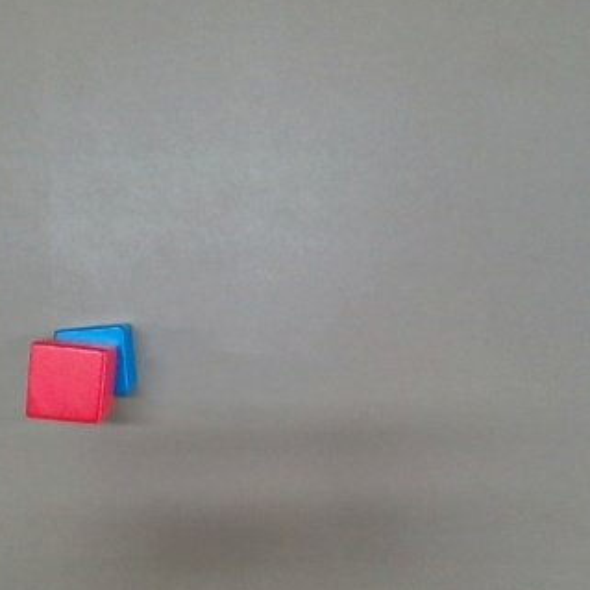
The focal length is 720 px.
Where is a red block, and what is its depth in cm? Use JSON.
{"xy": [69, 376], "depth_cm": 45.5}
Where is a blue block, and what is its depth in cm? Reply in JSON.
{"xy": [115, 333], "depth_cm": 50.6}
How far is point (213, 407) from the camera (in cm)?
55.8
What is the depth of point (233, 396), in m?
0.557
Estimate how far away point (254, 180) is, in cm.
53.7
